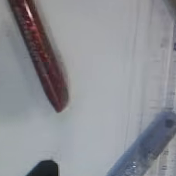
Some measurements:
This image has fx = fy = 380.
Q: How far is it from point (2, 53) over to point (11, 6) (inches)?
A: 1.2 in.
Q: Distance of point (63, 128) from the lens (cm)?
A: 25.9 cm.
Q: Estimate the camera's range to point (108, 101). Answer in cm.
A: 25.6 cm.
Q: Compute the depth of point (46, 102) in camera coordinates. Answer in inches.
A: 10.1 in.
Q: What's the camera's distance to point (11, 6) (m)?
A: 0.239 m.
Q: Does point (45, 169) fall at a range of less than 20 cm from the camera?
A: Yes.
